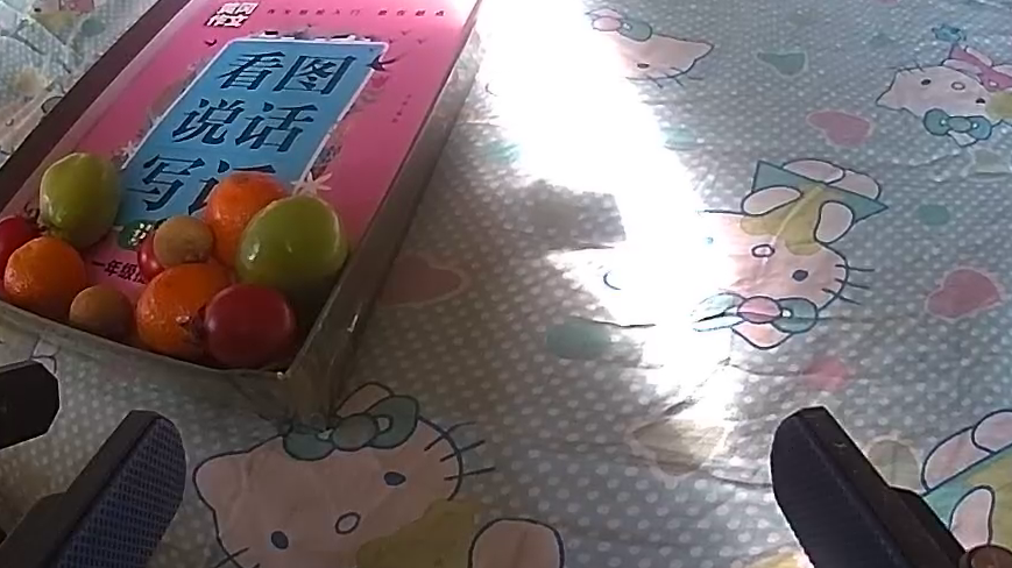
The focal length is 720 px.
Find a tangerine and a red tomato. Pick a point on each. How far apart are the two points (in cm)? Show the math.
Tangerine: pixel (170, 306), depth ~ 23.7 cm
Red tomato: pixel (247, 321), depth ~ 22.5 cm
Difference in the image plane ~ 3.4 cm
Depth difference = 23.7 - 22.5 = 1.2 cm
Distance = sqrt(difference in the image plane**2 + depth difference**2) = sqrt(3.4**2 + 1.2**2) = 3.6 cm
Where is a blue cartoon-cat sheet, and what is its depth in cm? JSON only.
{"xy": [900, 169], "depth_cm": 30.8}
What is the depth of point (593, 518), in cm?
21.0
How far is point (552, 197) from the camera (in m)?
0.32
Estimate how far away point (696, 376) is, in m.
0.24
